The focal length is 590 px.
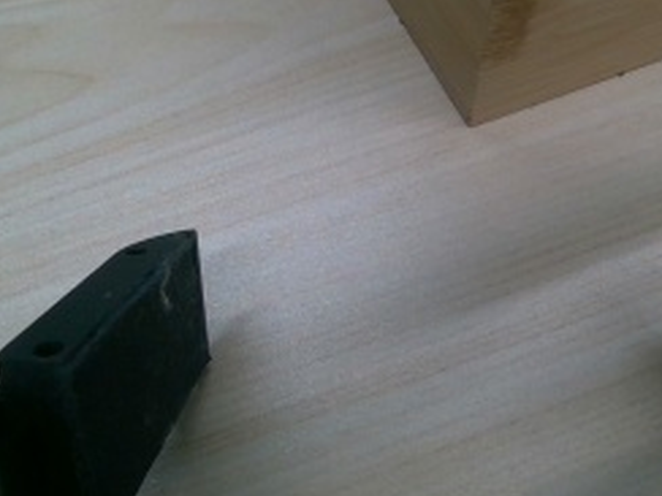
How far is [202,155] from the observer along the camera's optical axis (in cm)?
12.0

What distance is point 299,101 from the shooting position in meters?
0.12

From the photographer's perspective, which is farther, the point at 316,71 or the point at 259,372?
the point at 316,71

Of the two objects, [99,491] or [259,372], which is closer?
[99,491]

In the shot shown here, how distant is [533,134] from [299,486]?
0.256ft

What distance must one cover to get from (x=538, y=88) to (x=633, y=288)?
0.04 meters

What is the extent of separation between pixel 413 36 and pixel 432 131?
25 millimetres

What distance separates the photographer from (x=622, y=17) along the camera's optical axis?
0.10 metres

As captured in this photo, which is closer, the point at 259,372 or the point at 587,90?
the point at 259,372

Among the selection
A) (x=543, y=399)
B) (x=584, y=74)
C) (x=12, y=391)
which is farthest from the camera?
(x=584, y=74)

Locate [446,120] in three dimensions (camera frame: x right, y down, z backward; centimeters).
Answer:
(2.4, -2.6, -11.8)

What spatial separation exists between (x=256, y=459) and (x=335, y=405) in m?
0.01

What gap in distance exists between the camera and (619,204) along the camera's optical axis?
0.346 feet

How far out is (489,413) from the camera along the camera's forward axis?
9.1 cm

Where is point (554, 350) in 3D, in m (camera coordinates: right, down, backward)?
(0.037, 0.017, -0.094)

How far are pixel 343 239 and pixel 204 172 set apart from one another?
31mm

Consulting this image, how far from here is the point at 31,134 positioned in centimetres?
12.6

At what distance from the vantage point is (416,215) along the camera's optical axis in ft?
0.36

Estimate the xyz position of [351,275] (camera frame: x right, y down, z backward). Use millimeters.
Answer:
(4, 5, -104)

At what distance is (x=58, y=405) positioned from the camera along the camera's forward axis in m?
0.06

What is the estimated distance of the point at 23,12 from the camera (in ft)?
0.47

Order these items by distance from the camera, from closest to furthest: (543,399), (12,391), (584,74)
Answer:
(12,391), (543,399), (584,74)

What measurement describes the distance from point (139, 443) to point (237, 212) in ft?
0.17
